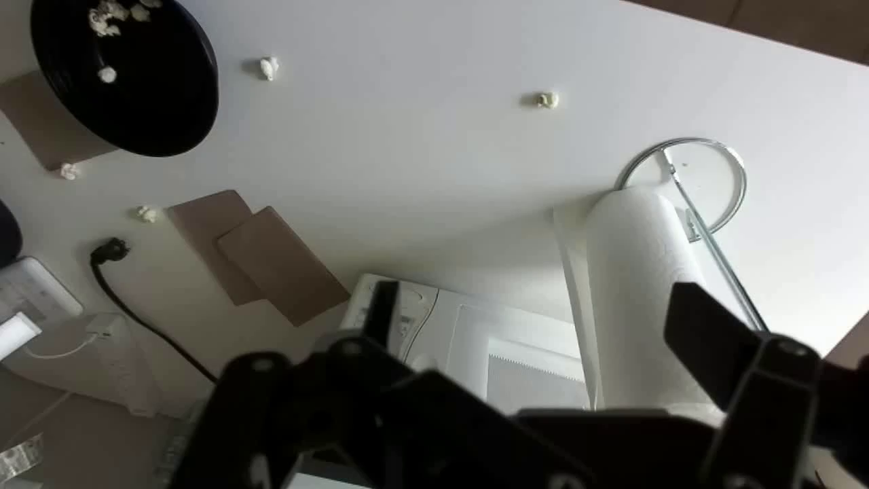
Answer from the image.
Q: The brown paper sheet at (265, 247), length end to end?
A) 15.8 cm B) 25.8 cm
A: A
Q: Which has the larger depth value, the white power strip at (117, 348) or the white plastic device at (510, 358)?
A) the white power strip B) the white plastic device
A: A
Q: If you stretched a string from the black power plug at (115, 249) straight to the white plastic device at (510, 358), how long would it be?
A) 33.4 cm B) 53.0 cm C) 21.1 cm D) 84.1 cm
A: B
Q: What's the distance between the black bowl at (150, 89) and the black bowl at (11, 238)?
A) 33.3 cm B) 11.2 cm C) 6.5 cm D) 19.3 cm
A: A
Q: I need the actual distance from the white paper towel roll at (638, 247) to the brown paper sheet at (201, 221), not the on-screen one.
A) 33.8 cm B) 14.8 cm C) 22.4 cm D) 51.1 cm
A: D
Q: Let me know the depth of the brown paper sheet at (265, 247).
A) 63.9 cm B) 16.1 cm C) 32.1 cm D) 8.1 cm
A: A
